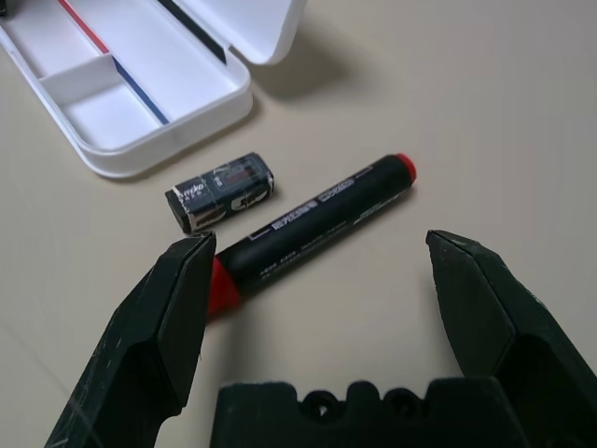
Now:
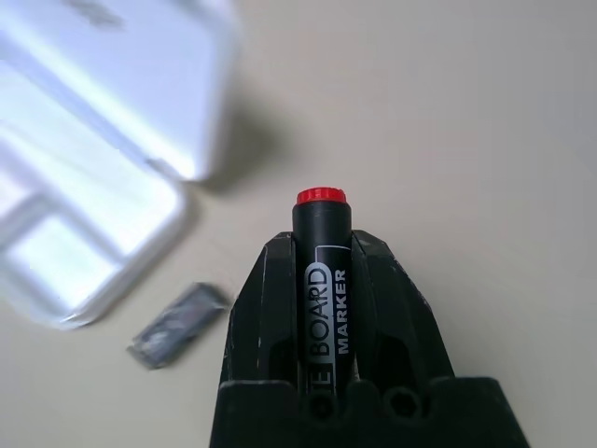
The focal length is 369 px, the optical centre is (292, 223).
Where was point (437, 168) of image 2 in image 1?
[515, 117]
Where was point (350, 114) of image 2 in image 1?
[423, 59]
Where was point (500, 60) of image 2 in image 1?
[590, 42]
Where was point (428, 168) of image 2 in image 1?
[506, 115]
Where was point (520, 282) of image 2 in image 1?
out of view
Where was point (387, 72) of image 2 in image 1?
[466, 34]
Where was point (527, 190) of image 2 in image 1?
out of view
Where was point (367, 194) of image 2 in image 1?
[436, 125]
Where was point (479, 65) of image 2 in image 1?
[566, 43]
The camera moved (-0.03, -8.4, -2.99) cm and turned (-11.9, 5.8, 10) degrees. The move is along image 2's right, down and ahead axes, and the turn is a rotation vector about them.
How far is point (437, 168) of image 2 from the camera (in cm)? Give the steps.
In image 1: (515, 117)
Lens distortion: small
Without the rotation = (515, 117) rotated by (11.9, -5.8, -10) degrees = (456, -1)
Shift in y = -1 - 168 = -169 px
Pixels from centre = -1 - 223 = -224 px
Depth = (focal length × move down - pixels from centre × move ahead) / shift = (369 × (-8.4) - (-224) × (-2.99)) / (-169) = (-3099.6 - 669.76) / (-169) = -3769.36 / (-169) = 22.3 cm
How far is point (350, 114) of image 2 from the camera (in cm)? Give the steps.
In image 1: (423, 59)
Lens distortion: small
Without the rotation = (423, 59) rotated by (11.9, -5.8, -10) degrees = (356, -57)
Shift in y = -57 - 114 = -171 px
Pixels from centre = -57 - 223 = -280 px
Depth = (focal length × move down - pixels from centre × move ahead) / shift = (369 × (-8.4) - (-280) × (-2.99)) / (-171) = (-3099.6 - 837.2) / (-171) = -3936.8 / (-171) = 23.0 cm
